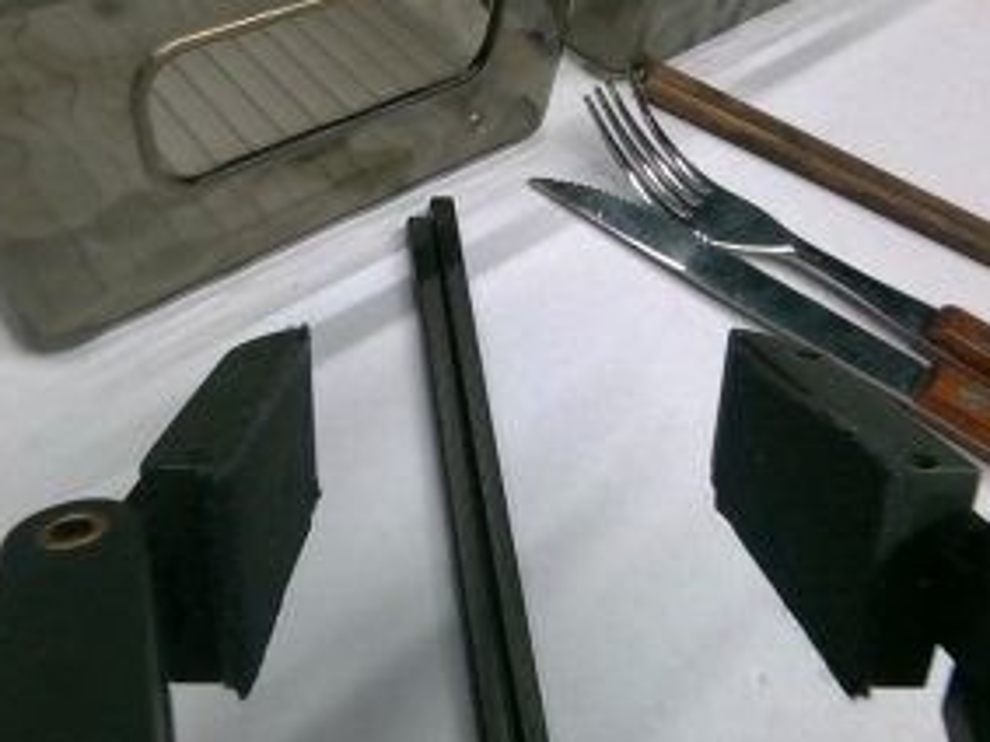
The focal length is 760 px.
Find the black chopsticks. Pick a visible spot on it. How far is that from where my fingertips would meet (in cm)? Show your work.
Where the fingertips would meet: at (516, 385), depth ≈ 11.4 cm
Black chopsticks: at (463, 442), depth ≈ 15.7 cm
Forward = object depth - fingertip depth = 15.7 - 11.4 = 4.3 cm
Right of the fingertips ≈ -0.7 cm
Down from the fingertips ≈ 1.5 cm
Distance = sqrt(forward^2 + right^2 + down^2) = sqrt(4.3^2 + (-0.7)^2 + 1.5^2) = 4.6 cm
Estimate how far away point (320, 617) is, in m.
0.13
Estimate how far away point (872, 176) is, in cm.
22.2
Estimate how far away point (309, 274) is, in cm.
18.0
